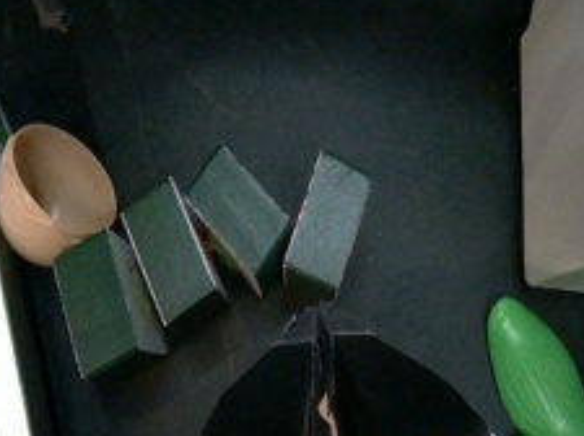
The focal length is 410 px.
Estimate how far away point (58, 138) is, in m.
0.166
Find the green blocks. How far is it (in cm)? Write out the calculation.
Pixel: (195, 237)
Endpoints: (138, 266), (197, 239)
Span in pixels = √((197 − 138)² + (266 − 239)²) = 65 px
Real span ≈ 2.2 cm
Depth = focal length × real span ÷ span in pixels = 410 × 2.2 ÷ 65 = 13.9 cm
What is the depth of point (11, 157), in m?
0.144
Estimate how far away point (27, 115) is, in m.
0.193
